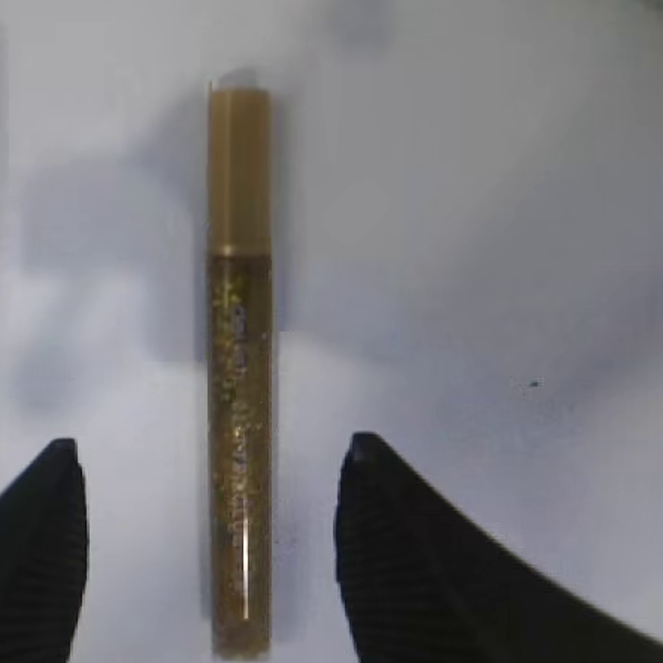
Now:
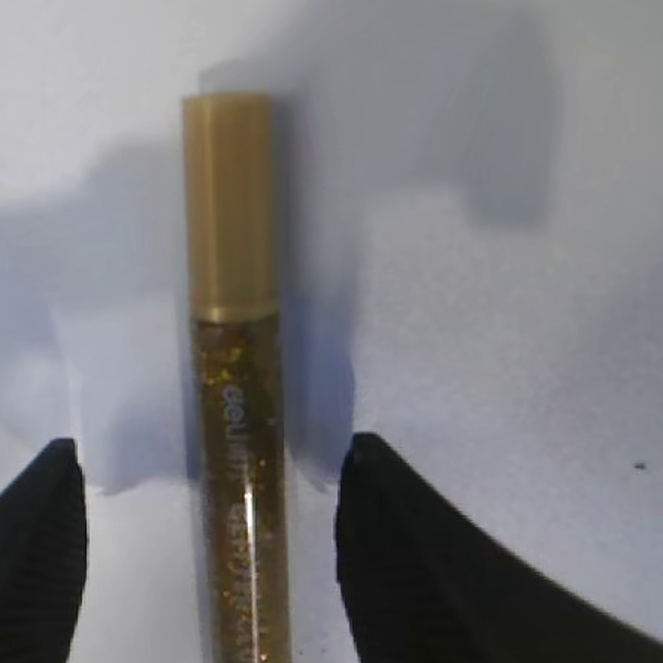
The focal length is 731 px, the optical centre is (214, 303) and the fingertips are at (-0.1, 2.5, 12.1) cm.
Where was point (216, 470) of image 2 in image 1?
[221, 374]
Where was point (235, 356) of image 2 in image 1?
[239, 282]
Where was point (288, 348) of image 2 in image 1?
[279, 282]
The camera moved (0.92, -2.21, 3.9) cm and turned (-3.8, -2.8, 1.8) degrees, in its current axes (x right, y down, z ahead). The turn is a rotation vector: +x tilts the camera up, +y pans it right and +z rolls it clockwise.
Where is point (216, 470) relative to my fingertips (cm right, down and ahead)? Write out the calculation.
In image 1: (221, 374)
Lens distortion: small
Corrected for the turn = (221, 374) rotated by (3.8, 2.8, -1.8) degrees = (258, 325)
Disparity in y = 325 − 470 = -145 px
Pixels from centre = 325 − 303 = 22 px
Depth = (focal length × move down − pixels from centre × move ahead) / disparity = (731 × (-2.21) − 22 × 3.9) / (-145) = (-1615.51 − 85.8) / (-145) = -1701.31 / (-145) = 11.7 cm
Right of the camera = (x − centre x) × depth / focal length = (216 − 214) × 11.7 / 731 = 0.0 cm
Down from the camera = (y − centre y) × depth / focal length = (470 − 303) × 11.7 / 731 = 2.7 cm
Offset = (right, down, depth) − fingertips = (0.0, 2.7, 11.7) − (-0.1, 2.5, 12.1) = (0.1, 0.2, -0.4) cm
Would the fingertips close on that exact spot? yes
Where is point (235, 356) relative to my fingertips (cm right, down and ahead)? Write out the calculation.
In image 1: (239, 282)
Lens distortion: small
Corrected for the turn = (239, 282) rotated by (3.8, 2.8, -1.8) degrees = (274, 232)
Disparity in y = 232 − 356 = -124 px
Pixels from centre = 232 − 303 = -71 px
Depth = (focal length × move down − pixels from centre × move ahead) / disparity = (731 × (-2.21) − (-71) × 3.9) / (-124) = (-1615.51 − (-276.9)) / (-124) = -1338.61 / (-124) = 10.8 cm
Right of the camera = (x − centre x) × depth / focal length = (235 − 214) × 10.8 / 731 = 0.3 cm
Down from the camera = (y − centre y) × depth / focal length = (356 − 303) × 10.8 / 731 = 0.8 cm
Offset = (right, down, depth) − fingertips = (0.3, 0.8, 10.8) − (-0.1, 2.5, 12.1) = (0.4, -1.7, -1.3) cm
Would the fingertips close on that exact spot? no
